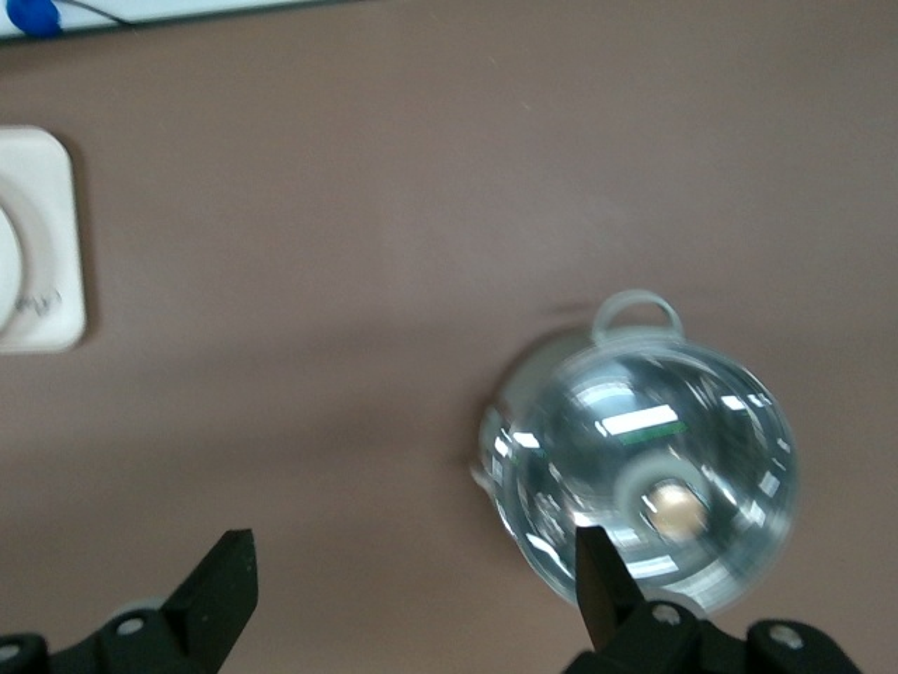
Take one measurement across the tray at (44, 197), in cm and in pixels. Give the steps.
Real size ≈ 22.7 cm
Edge pixels: (43, 131), (43, 353)
Apparent size = 353 − 131 = 222 px
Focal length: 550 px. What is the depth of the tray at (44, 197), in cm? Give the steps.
Depth = focal length × real size / apparent size = 550 × 22.7 / 222 = 56.2 cm
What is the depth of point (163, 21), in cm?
53.6
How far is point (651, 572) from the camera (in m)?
0.464
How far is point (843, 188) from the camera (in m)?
0.549
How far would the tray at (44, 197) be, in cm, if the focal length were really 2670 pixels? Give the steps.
Depth = focal length × real size / apparent size = 2670 × 22.7 / 222 = 273.0 cm
